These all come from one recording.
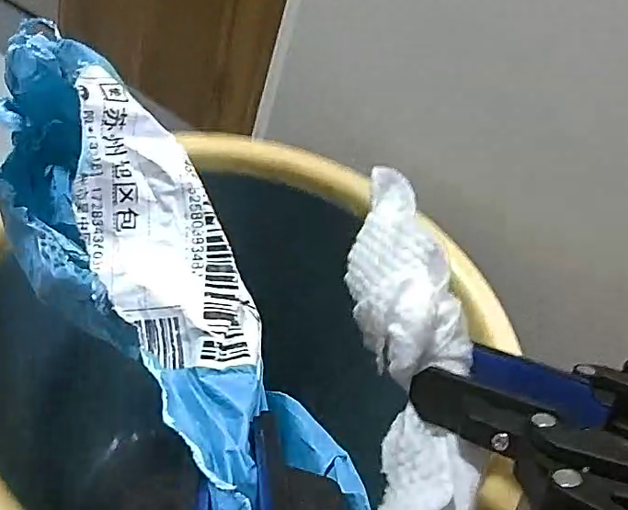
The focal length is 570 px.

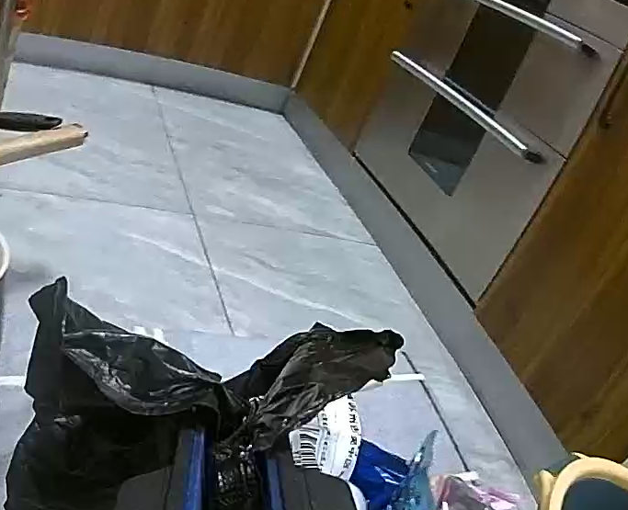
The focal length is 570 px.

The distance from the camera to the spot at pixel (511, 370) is 0.904 m.
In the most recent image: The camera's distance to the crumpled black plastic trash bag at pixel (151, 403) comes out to 0.111 m.
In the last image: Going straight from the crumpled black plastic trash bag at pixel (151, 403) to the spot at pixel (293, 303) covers 0.873 m.
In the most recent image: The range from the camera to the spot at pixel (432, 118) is 1.183 m.
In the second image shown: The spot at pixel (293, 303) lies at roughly 0.982 m from the camera.
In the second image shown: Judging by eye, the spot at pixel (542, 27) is 0.868 m from the camera.
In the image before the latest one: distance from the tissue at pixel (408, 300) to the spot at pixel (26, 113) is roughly 0.122 m
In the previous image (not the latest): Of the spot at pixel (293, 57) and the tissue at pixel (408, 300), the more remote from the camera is the spot at pixel (293, 57).
